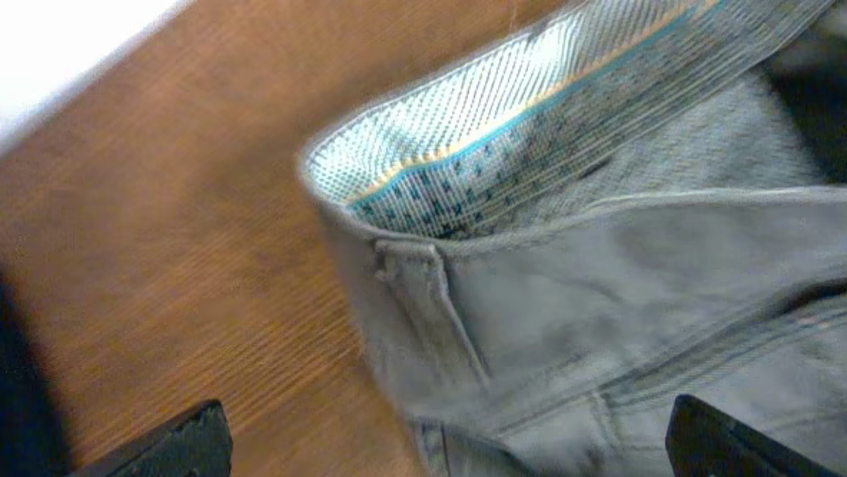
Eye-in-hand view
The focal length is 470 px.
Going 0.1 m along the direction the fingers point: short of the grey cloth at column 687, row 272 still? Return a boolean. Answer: false
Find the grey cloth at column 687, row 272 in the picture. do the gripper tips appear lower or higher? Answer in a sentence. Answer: In the picture, the gripper tips appear lower than the grey cloth at column 687, row 272.
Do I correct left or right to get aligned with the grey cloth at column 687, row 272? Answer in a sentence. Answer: In the photo, the grey cloth at column 687, row 272 is found to the right of the gripper.
